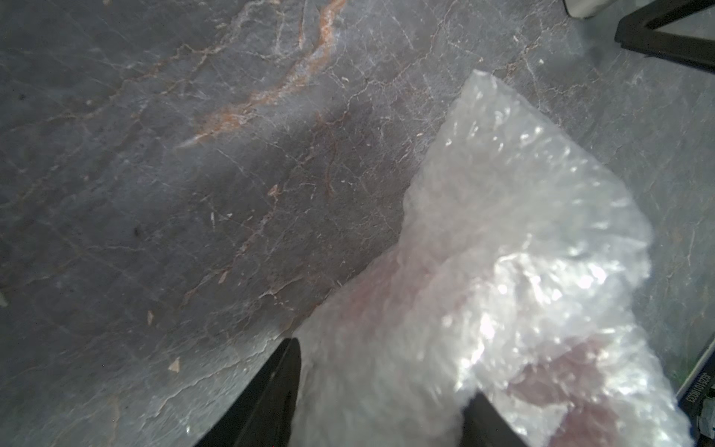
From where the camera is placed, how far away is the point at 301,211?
0.441 feet

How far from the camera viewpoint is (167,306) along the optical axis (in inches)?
4.49

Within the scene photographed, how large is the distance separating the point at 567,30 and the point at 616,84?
0.08 meters

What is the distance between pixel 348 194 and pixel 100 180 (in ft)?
0.36

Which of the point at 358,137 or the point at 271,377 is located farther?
the point at 358,137

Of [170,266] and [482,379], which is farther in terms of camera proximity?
[170,266]

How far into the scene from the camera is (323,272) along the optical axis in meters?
0.14

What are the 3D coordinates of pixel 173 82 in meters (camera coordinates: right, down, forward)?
(-0.087, -0.059, 0.116)

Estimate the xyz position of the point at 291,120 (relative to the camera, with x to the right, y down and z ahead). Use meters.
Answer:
(-0.036, -0.049, 0.133)

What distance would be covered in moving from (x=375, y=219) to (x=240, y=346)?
0.308 ft

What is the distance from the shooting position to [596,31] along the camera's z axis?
22.7 centimetres

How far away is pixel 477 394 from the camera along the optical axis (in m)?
0.07

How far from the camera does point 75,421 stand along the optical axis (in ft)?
0.34

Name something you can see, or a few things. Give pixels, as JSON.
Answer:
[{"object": "wrap", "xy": [502, 232]}, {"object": "red mug", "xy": [573, 372]}]

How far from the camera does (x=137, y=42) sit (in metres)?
0.11

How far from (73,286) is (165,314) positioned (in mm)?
35

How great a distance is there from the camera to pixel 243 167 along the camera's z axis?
4.94 inches

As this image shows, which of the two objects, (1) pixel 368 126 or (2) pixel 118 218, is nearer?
(2) pixel 118 218
